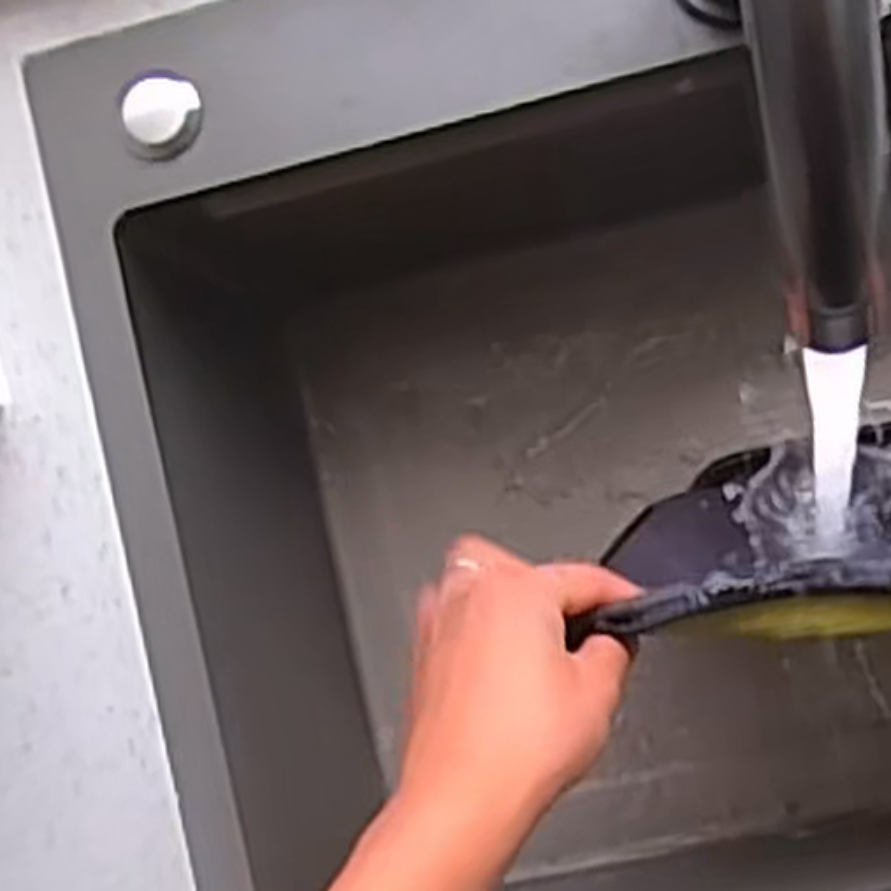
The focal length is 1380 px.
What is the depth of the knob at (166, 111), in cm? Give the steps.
Edge pixels: (161, 73), (161, 160)
Physical size ≈ 3.6 cm
Size in pixels = 160 − 73 = 87 px
Distance = focal length × physical size / size in pixels = 1380 × 3.6 / 87 = 57.1 cm
